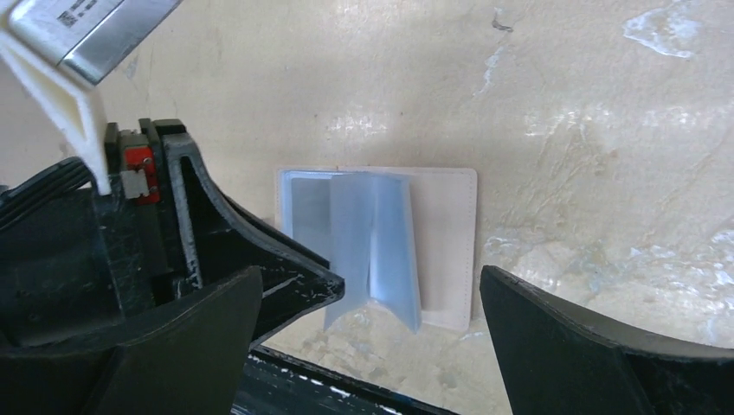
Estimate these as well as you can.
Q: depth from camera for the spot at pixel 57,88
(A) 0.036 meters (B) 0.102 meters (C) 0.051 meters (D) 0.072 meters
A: (B) 0.102 meters
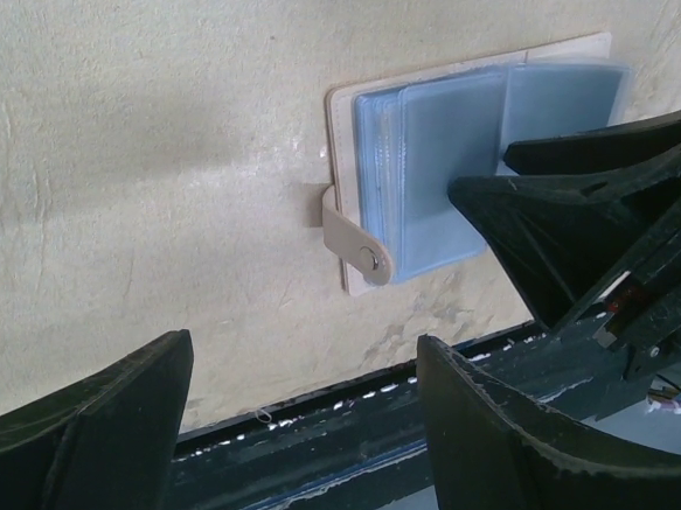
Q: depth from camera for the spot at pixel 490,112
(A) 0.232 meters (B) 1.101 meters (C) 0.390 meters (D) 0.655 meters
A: (A) 0.232 meters
